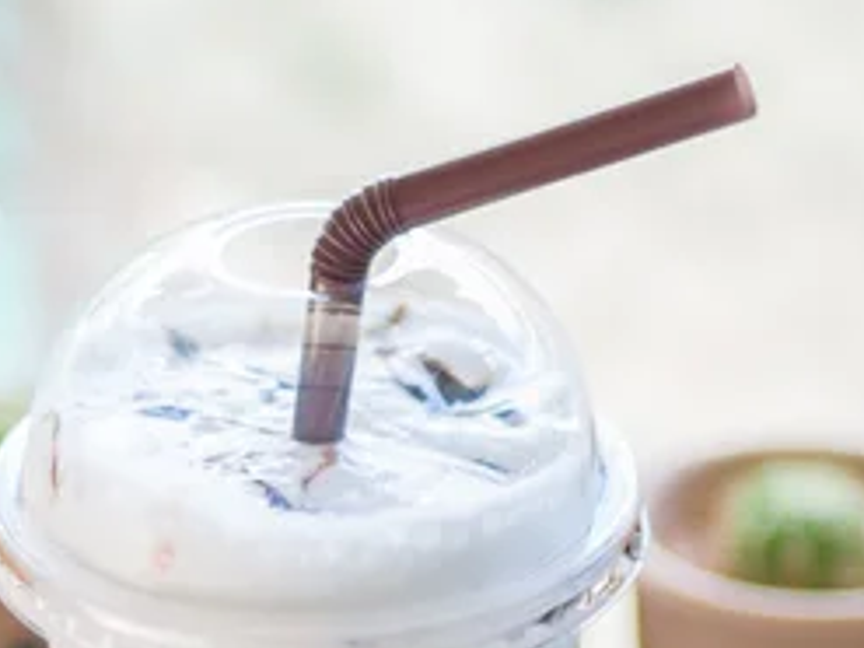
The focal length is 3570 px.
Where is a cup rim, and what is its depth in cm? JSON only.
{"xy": [288, 628], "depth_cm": 52.4}
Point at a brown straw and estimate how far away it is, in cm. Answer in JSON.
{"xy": [473, 194], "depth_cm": 53.6}
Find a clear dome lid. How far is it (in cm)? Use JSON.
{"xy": [281, 513], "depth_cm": 52.5}
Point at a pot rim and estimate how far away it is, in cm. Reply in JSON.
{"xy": [827, 600], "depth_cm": 72.7}
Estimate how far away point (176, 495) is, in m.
0.526
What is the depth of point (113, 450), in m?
0.537
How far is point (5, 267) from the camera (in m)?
0.922
